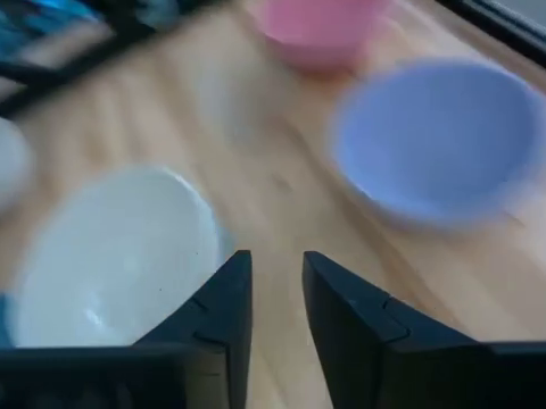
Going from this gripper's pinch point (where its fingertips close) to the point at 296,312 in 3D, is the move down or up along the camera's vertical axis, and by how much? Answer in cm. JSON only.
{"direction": "down", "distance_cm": 7.3}

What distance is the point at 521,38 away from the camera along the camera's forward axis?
15.00 inches

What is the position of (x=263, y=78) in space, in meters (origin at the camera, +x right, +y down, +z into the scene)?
(-0.013, -0.160, 0.471)

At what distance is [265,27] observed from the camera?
0.425 m

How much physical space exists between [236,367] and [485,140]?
318 millimetres

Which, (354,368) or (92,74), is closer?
(354,368)

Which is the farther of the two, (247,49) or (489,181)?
(247,49)

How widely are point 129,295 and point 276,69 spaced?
0.332 metres

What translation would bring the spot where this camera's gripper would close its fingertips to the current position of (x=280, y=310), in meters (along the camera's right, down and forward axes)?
(0.002, 0.072, 0.207)

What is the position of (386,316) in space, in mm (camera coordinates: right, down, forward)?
(21, 21, 70)

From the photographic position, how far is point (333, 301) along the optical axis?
0.082 metres

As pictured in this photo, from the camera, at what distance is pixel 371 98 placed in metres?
0.324

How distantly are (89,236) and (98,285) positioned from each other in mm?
39

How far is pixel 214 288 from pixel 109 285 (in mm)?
236

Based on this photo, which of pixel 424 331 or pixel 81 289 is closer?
pixel 424 331

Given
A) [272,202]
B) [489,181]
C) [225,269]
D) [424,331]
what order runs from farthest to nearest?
[272,202] → [489,181] → [225,269] → [424,331]

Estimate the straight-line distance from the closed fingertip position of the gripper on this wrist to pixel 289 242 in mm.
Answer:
239

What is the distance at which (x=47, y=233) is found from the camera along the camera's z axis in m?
0.260

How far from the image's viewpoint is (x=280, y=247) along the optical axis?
348 millimetres

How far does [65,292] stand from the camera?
0.861ft

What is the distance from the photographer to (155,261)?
0.283m

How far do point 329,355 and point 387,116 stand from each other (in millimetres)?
290

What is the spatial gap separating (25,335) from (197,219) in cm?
13.5

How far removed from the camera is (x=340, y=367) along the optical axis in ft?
0.259

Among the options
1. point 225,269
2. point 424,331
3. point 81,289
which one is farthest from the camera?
point 81,289

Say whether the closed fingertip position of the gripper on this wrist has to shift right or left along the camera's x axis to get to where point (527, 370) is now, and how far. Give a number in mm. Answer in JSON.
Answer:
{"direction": "right", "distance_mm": 21}

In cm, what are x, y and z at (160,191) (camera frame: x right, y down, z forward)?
(-8.1, -0.9, 26.3)
